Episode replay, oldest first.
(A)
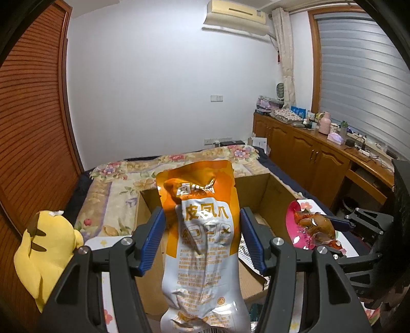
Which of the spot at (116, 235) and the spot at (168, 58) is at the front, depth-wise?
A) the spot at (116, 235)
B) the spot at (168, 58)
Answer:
A
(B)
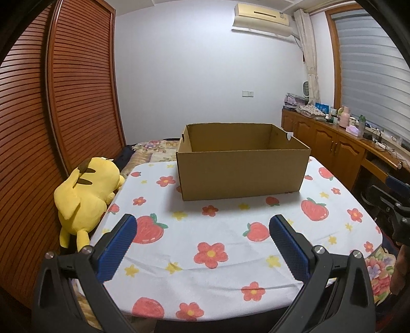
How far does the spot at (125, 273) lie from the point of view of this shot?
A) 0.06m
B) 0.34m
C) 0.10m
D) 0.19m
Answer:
D
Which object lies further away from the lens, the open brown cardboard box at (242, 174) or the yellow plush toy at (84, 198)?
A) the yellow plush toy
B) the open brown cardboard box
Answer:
A
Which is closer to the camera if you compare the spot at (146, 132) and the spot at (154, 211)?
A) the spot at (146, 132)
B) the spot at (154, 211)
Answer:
B
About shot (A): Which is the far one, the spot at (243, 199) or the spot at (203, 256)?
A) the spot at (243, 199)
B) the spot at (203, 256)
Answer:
A
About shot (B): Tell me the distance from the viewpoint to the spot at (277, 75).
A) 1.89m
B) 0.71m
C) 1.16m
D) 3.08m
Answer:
A
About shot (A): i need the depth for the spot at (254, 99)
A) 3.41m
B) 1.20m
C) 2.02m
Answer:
C
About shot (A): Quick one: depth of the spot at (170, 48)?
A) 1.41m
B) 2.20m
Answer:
A
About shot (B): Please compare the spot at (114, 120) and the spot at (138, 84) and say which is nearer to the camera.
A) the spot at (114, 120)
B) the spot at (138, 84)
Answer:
A
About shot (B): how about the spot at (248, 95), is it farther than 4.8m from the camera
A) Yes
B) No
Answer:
B
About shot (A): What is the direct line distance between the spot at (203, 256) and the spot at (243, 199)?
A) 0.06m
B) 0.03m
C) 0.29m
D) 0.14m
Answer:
C
